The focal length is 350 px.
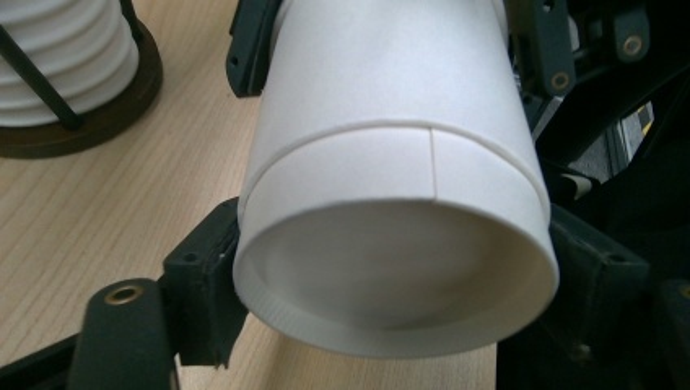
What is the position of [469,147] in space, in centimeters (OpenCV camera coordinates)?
(2.2, -0.9, 6.3)

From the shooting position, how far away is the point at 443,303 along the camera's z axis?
0.083 m

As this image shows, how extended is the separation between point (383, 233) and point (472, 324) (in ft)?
0.111

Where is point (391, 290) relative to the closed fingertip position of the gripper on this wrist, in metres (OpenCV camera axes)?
(0.001, 0.015, -0.031)

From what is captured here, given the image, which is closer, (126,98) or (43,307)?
(43,307)

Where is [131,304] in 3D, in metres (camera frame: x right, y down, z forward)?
(-0.037, 0.019, 0.061)

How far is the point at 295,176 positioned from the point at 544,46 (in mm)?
90

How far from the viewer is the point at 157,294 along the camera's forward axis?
0.063 metres

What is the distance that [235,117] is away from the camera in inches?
7.80

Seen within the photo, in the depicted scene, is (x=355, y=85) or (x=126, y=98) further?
(x=126, y=98)

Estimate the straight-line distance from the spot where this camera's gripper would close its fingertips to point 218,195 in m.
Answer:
0.096

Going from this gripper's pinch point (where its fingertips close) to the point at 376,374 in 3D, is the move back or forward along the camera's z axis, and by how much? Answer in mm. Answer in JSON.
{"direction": "forward", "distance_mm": 39}

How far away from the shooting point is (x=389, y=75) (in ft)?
0.222

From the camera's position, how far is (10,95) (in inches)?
5.70

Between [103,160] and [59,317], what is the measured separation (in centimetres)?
7.4

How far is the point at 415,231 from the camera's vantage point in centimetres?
7.0

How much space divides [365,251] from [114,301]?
0.156ft

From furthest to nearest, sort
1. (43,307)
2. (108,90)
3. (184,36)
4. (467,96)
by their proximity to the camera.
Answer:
(184,36), (108,90), (43,307), (467,96)

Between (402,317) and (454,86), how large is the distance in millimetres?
55

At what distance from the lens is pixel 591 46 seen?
0.357ft

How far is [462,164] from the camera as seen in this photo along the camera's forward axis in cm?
6.1

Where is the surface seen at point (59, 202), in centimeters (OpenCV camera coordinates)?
(-13.0, 0.3, 16.0)

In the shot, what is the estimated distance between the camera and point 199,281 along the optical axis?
6.6 centimetres

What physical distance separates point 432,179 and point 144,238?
0.486ft

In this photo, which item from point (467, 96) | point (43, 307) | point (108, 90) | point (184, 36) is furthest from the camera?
point (184, 36)

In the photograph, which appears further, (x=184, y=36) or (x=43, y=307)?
(x=184, y=36)

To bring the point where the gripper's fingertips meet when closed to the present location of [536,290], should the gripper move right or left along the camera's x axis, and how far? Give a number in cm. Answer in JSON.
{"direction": "right", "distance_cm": 2.8}
